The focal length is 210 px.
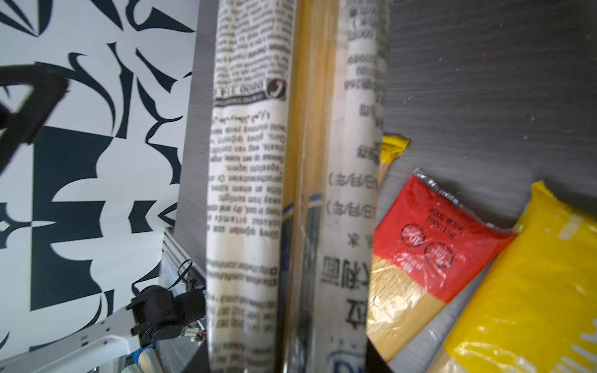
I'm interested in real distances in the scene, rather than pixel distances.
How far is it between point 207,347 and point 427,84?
0.273 metres

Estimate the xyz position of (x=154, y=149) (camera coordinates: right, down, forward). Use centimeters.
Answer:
(-39.5, -10.9, 63.0)

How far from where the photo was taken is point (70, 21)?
1.488 feet

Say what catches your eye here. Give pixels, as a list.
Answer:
- pack (291,193)

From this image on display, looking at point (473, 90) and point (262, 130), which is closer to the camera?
point (262, 130)

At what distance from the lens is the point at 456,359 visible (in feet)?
0.595

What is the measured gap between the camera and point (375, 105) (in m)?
0.058

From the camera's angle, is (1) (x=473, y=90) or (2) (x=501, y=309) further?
(1) (x=473, y=90)

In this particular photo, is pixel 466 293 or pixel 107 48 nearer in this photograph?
pixel 466 293

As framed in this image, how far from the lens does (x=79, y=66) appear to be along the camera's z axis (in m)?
0.479

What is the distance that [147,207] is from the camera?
65.6 centimetres

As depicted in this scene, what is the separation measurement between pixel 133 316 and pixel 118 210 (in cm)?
33.9

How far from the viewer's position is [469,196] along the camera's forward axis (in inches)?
7.66

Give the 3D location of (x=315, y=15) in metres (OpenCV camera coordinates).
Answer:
(0.009, -0.051, 0.066)

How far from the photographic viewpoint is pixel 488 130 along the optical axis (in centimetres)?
18.7

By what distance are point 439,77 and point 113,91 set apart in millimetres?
686

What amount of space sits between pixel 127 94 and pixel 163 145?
14.7cm

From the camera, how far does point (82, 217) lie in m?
0.548
